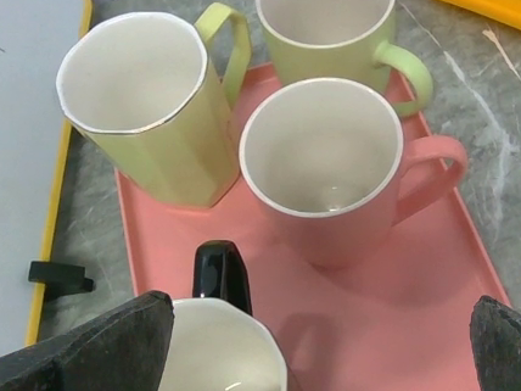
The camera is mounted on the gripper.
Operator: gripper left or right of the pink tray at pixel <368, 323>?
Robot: left
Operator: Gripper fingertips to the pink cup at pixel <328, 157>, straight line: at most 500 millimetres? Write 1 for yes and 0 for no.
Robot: 1
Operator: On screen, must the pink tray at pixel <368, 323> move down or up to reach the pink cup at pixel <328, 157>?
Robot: up
